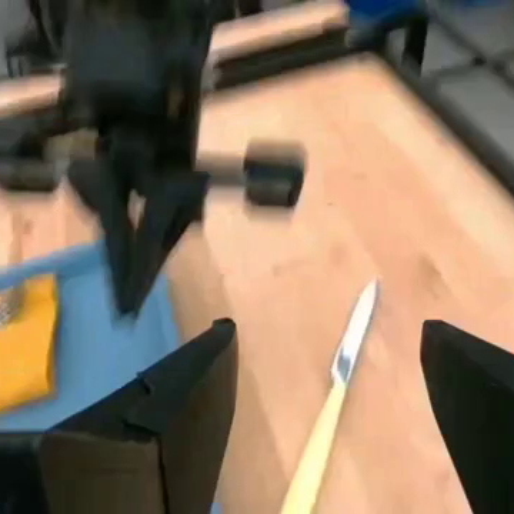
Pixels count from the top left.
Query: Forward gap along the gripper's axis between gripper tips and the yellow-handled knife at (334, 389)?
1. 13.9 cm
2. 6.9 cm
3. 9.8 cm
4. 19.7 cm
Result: 4
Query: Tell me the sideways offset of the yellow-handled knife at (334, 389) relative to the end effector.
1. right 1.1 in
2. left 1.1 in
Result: 1
